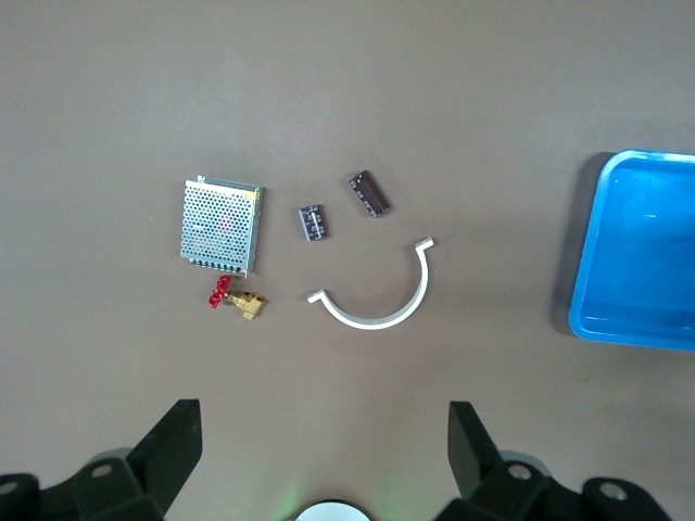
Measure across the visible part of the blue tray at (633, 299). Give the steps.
Physical size ≈ 26.2 cm
Opposite edges: (631, 343), (647, 151)
Apparent size = √((647 − 631)² + (343 − 151)²) = 193 px
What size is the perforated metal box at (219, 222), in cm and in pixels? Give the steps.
Physical size ≈ 12.6 cm
Opposite edges: (214, 269), (225, 180)
Apparent size = √((225 − 214)² + (269 − 180)²) = 90 px
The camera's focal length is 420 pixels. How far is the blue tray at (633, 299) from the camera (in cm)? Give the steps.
Distance from the camera = focal length × physical size / apparent size = 420 × 26.2 / 193 = 57.0 cm
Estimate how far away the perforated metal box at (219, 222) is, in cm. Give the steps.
Distance from the camera = focal length × physical size / apparent size = 420 × 12.6 / 90 = 58.8 cm
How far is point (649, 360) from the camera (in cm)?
62.8
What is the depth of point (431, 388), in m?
0.659
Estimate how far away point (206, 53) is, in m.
0.570
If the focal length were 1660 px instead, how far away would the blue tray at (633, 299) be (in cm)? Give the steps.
Distance from the camera = focal length × physical size / apparent size = 1660 × 26.2 / 193 = 225.3 cm
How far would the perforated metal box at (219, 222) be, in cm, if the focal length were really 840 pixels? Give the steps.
Distance from the camera = focal length × physical size / apparent size = 840 × 12.6 / 90 = 117.6 cm
